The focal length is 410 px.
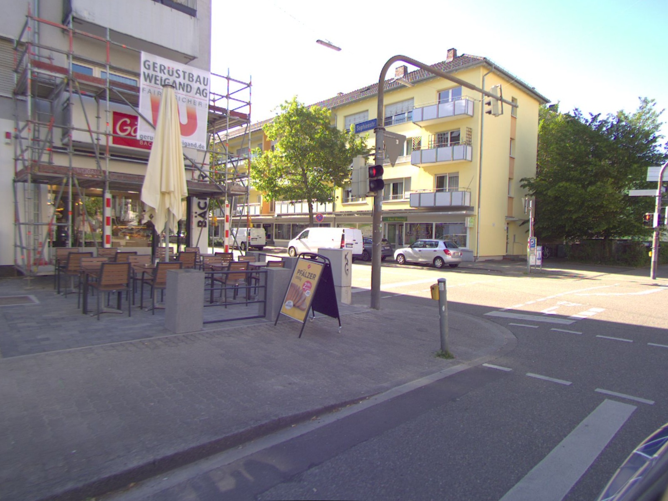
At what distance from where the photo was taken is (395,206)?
102ft

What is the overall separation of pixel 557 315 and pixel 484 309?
138 cm

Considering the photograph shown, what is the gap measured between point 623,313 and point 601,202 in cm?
2078

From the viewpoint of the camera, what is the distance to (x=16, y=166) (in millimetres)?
9776

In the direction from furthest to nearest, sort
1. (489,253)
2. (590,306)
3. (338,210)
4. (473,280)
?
(338,210)
(489,253)
(473,280)
(590,306)

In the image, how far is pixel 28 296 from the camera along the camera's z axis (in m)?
7.45

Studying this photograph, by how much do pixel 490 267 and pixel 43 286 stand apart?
64.4 feet

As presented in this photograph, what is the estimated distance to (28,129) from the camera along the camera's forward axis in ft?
26.4

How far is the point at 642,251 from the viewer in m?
25.5

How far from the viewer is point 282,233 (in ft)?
137

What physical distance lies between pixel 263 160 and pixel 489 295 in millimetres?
21500

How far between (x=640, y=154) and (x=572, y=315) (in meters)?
22.2

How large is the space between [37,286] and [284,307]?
572cm

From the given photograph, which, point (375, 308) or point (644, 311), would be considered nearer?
point (375, 308)

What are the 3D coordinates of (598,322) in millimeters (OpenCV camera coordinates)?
(4913, 1280, 7980)

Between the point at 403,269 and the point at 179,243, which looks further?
the point at 403,269

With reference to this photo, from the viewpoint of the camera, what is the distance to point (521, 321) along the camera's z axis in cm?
817

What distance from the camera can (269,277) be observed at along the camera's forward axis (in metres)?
6.68

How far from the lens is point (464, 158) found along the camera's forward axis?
1057 inches

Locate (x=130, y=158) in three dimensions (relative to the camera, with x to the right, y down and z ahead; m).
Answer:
(-4.76, -2.07, 9.44)

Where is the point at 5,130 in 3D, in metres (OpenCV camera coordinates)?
(-7.98, -2.80, 9.65)

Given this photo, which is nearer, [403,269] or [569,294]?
[569,294]

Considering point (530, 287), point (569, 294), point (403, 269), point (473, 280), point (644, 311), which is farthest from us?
point (403, 269)
